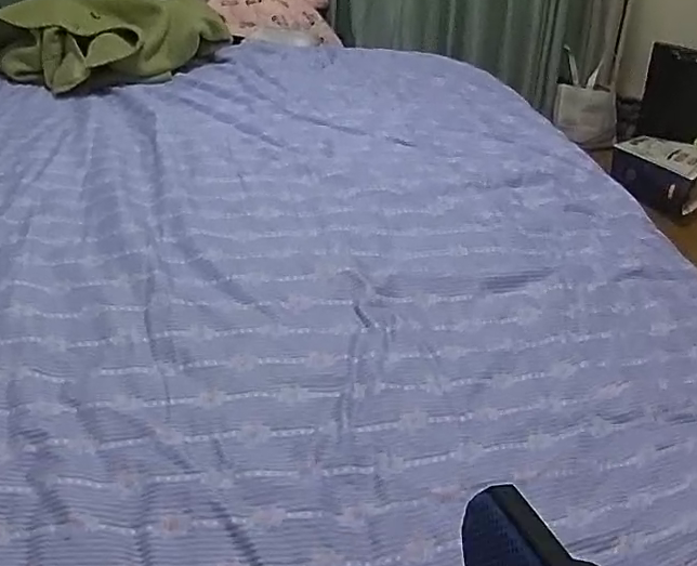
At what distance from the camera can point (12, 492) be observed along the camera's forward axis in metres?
0.547

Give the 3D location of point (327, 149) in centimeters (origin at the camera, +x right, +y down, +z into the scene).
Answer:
(-3.3, -23.6, 117.7)

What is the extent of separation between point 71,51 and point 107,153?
488 mm

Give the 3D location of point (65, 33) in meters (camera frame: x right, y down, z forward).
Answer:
(-0.634, -0.595, 1.380)

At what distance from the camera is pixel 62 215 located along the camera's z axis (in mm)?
906

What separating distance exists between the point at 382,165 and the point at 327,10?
54.18 inches

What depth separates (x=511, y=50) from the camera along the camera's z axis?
263.0cm

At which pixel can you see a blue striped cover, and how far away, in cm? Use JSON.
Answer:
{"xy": [251, 325], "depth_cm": 76.6}

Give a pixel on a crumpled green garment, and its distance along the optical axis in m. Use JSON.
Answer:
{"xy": [94, 43], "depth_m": 1.331}

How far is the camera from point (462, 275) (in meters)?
0.904

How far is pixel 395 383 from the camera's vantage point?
718mm

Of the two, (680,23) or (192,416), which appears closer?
(192,416)

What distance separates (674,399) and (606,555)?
0.266m

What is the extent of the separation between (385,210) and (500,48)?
1.921m

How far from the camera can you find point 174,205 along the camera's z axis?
955 millimetres

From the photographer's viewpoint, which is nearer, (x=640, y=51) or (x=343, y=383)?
(x=343, y=383)

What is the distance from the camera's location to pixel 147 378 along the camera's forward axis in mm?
682

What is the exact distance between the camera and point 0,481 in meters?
0.553

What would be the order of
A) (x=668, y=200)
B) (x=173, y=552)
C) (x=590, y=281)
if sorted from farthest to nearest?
(x=668, y=200), (x=590, y=281), (x=173, y=552)
